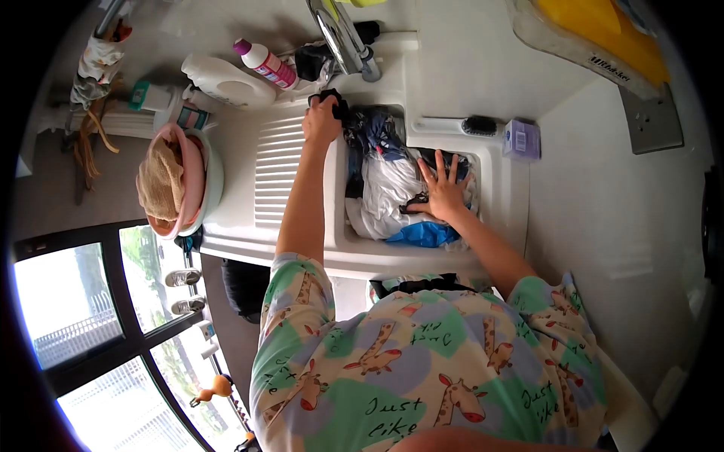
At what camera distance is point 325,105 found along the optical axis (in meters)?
0.440

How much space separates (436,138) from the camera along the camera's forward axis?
0.489 meters

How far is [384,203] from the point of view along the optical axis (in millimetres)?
580

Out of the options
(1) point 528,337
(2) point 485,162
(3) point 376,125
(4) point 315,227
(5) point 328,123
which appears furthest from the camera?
(3) point 376,125

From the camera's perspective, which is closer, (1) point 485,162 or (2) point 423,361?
(2) point 423,361

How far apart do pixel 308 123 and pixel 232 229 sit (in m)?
0.426

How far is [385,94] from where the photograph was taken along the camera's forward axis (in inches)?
20.08

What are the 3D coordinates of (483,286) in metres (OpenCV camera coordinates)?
(0.258, 0.136, 0.458)

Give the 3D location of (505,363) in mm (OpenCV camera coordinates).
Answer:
(140, 141, 175)

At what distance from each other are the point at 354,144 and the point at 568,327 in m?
0.597

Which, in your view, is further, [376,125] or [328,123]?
[376,125]

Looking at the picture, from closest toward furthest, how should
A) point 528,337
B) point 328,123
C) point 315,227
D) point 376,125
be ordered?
1. point 528,337
2. point 315,227
3. point 328,123
4. point 376,125

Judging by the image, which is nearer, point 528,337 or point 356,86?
point 528,337

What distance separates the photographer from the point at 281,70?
1.474 ft

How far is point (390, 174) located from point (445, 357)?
0.446 m

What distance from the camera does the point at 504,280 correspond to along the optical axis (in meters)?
0.371

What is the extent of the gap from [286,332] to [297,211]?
203mm

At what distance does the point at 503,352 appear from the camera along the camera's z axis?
18.8cm

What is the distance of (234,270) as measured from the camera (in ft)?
2.946

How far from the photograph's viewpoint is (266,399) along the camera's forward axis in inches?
6.22

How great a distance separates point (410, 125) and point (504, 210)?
0.285 metres

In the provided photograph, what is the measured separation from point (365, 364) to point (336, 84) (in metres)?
0.597

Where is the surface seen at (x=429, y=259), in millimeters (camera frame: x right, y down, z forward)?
(145, 80, 533)
